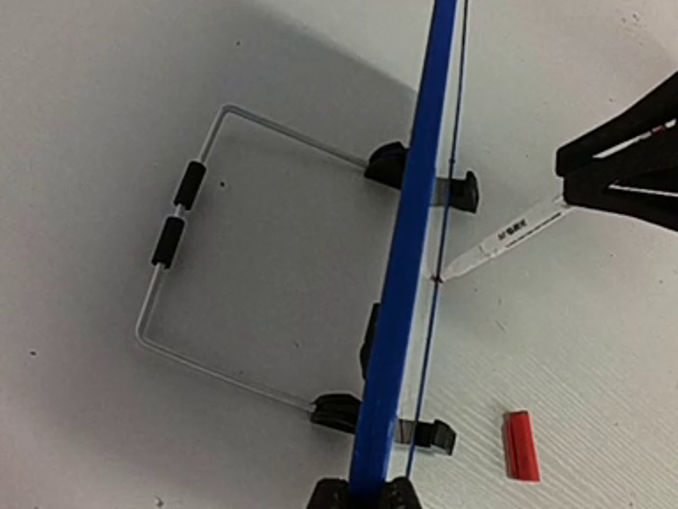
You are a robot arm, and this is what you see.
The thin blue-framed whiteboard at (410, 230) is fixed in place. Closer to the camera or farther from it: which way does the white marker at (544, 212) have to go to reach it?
closer
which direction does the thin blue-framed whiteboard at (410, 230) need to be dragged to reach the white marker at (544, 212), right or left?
right
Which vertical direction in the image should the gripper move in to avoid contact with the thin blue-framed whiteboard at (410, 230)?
down
